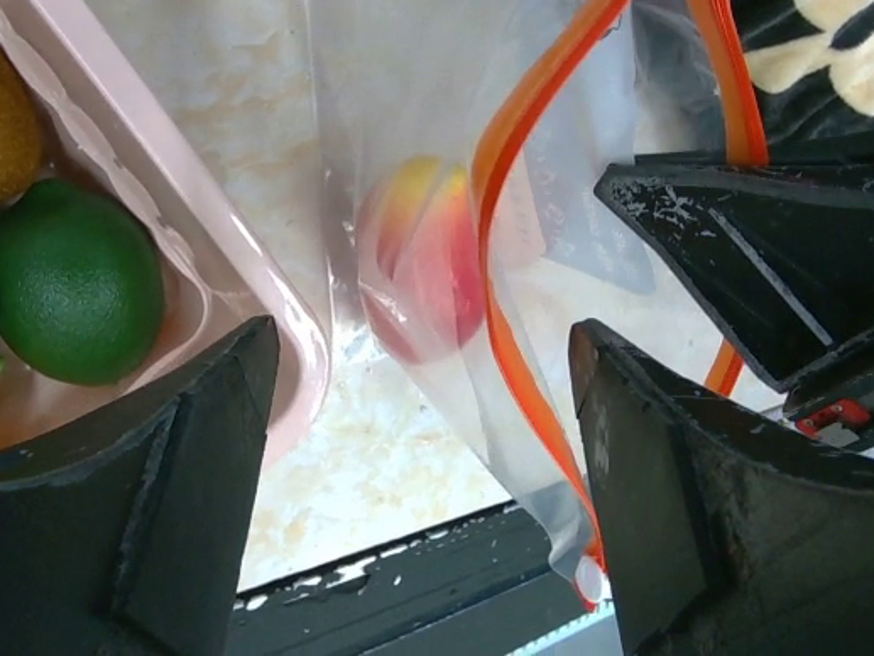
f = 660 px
<question>Tell me the distance from the viewpoint to the green lime at <68, 262>.
a. 15.6 cm
b. 5.7 cm
c. 9.4 cm
d. 25.7 cm</question>
<answer>d. 25.7 cm</answer>
<question>Is the green lime at <68, 262>'s width under 20 cm?
a. Yes
b. No</question>
<answer>a. Yes</answer>
